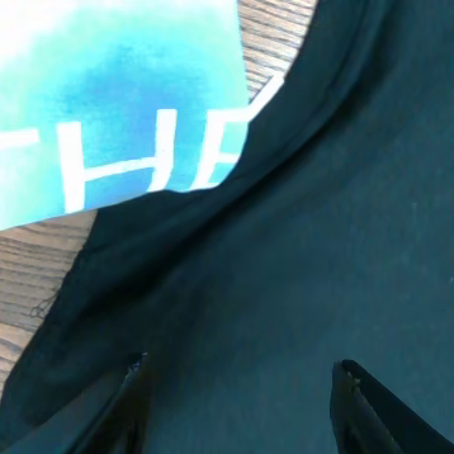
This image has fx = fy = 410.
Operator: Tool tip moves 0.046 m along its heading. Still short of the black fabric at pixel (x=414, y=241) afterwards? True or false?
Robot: true
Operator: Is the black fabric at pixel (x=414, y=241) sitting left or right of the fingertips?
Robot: right
